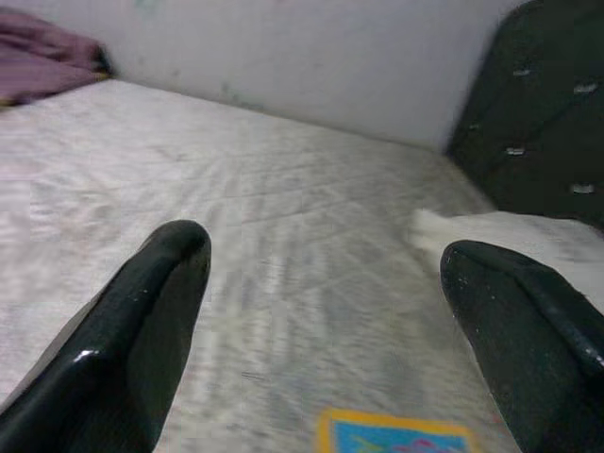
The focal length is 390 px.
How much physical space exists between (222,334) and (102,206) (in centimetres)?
35.3

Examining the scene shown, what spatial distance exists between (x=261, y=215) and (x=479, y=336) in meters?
0.684

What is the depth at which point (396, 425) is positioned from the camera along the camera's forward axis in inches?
16.78

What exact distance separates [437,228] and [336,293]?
0.807ft

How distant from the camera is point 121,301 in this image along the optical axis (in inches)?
2.55

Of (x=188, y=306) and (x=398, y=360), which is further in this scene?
(x=398, y=360)

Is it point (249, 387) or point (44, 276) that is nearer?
point (249, 387)

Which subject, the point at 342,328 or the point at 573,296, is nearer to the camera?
the point at 573,296

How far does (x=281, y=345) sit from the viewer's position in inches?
19.22

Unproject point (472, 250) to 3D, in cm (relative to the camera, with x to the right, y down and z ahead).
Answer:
(4.0, 0.6, 9.2)

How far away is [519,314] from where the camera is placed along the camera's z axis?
71mm

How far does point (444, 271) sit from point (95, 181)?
77.1cm

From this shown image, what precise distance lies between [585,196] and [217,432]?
818mm

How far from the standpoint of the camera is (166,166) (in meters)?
0.846

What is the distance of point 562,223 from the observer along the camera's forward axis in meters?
0.650

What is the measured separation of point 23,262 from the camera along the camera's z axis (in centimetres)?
51.1

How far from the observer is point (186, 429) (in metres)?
0.370

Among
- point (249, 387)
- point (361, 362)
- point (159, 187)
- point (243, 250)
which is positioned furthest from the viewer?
point (159, 187)

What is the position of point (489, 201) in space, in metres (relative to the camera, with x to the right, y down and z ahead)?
(0.523, -0.068, 1.091)

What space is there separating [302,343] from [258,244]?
22.0 centimetres

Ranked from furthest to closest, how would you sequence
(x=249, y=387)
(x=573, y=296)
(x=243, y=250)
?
(x=243, y=250)
(x=249, y=387)
(x=573, y=296)

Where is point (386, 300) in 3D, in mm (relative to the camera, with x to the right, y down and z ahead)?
(130, 122, 620)

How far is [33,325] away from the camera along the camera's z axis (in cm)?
43.2
